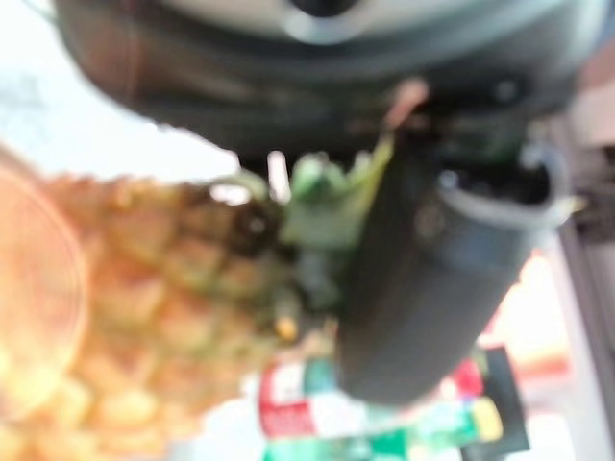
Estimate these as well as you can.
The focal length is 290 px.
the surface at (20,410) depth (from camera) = 8.0 centimetres.
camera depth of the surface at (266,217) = 10.1 centimetres.
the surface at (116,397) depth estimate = 8.6 centimetres.
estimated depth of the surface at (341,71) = 4.5 centimetres.
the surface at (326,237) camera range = 9.1 centimetres.
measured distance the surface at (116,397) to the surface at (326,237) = 7.7 centimetres.
